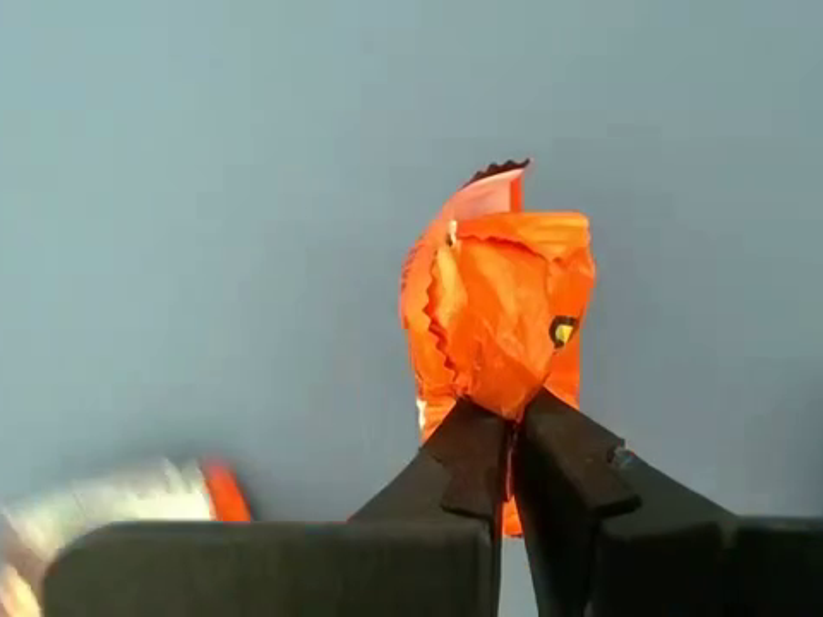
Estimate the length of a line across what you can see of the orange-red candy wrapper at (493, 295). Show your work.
Actual span ~ 3.2 cm
Endpoints: (402, 312), (594, 278)
Span in the image = sqrt((594 - 402)**2 + (312 - 278)**2) = 195 px
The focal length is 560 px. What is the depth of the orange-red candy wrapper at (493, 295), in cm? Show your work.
Distance = focal length * actual span / span in the image = 560 * 3.2 / 195 = 9.2 cm
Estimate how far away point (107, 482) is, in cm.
15.3
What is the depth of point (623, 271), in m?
0.135
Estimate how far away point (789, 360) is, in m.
0.134
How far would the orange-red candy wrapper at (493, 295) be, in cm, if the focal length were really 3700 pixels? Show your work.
Distance = focal length * actual span / span in the image = 3700 * 3.2 / 195 = 60.7 cm
